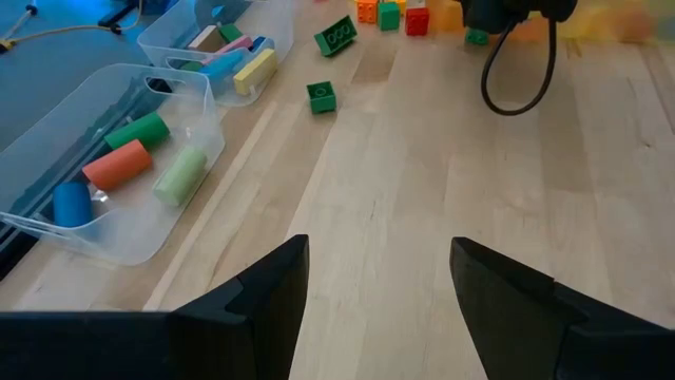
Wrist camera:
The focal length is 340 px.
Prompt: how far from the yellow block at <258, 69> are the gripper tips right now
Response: 40.7 centimetres

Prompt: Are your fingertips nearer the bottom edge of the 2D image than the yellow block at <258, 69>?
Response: yes

